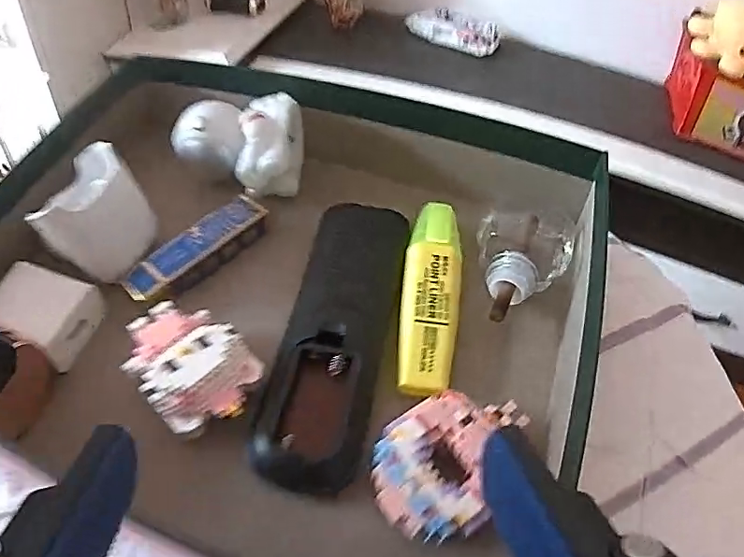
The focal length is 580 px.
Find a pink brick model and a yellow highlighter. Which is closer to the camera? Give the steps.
Pink brick model: at (194, 366), depth: about 21.9 cm
Yellow highlighter: at (433, 257), depth: about 26.4 cm
Depths: 21.9 < 26.4
Closer to the camera: pink brick model
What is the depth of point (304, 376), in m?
0.23
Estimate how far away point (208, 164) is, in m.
0.30
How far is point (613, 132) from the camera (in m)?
0.88
